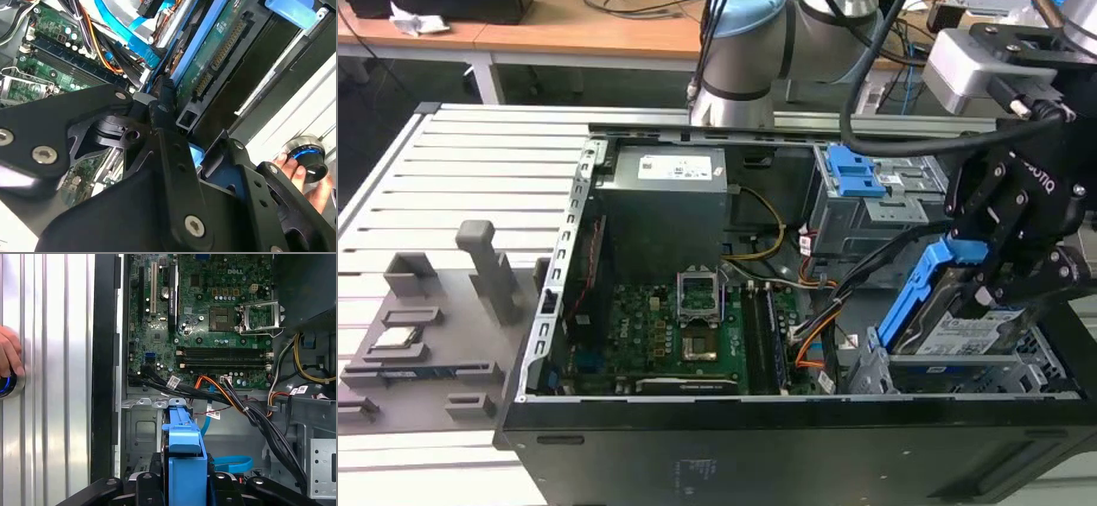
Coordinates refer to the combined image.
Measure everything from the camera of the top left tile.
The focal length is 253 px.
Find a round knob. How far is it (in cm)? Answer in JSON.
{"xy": [307, 155], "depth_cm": 40.7}
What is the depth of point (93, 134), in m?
0.10
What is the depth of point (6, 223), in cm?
6.1
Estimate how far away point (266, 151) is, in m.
0.45
